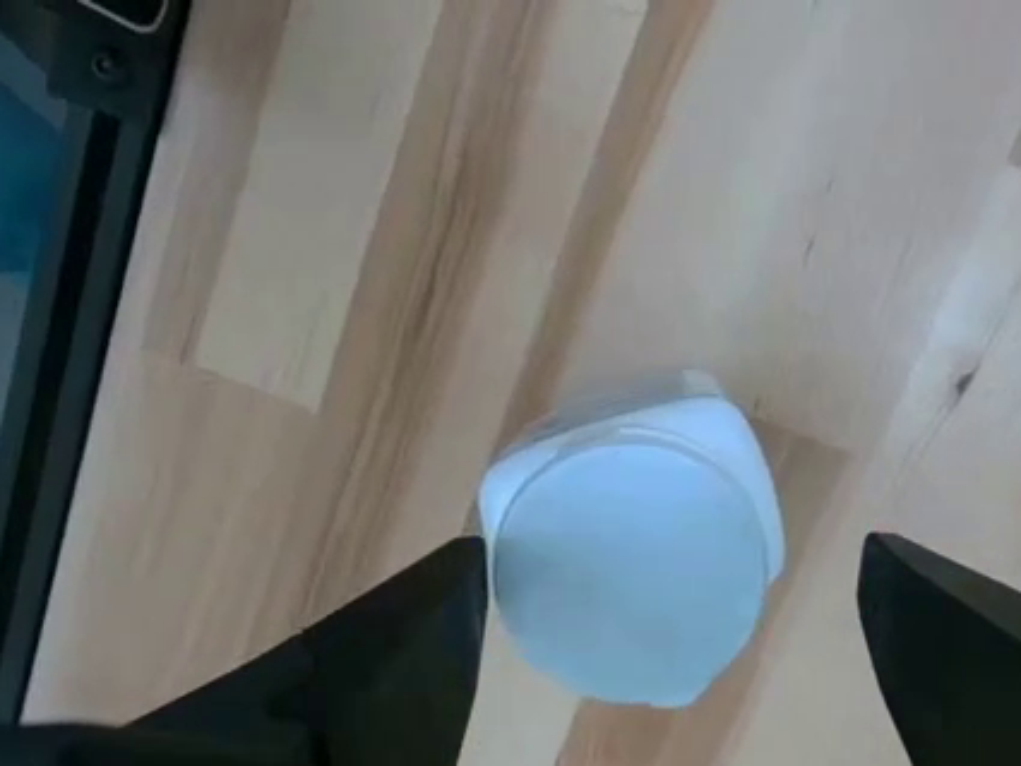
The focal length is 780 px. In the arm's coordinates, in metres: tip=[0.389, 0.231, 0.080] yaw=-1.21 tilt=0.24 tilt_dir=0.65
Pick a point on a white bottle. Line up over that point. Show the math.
White bottle: pixel (633, 570)
Where the gripper would land: (679, 571)
Offset right in the image ≈ -0.006 m
Offset up in the image ≈ 0.001 m
Image right, in the arm's axes = (cos(yaw), sin(yaw)) = (cos(-1.21), sin(-1.21)) = (0.353, -0.936)
Image up, in the arm's axes = (-sin(yaw), cos(yaw)) = (0.936, 0.353)
Move = offset right × image right + offset up × image up = -0.006 × (0.353, -0.936) + 0.001 × (0.936, 0.353) = (-0.001, 0.006) m
Goal = tip + move = (0.389, 0.231) + (-0.001, 0.006) = (0.388, 0.237) m
Length of the move = √((-0.001)² + 0.006²) = 0.006 m
Lined up before moving (within 0.02 m)? 0.006 < 0.02, so yes
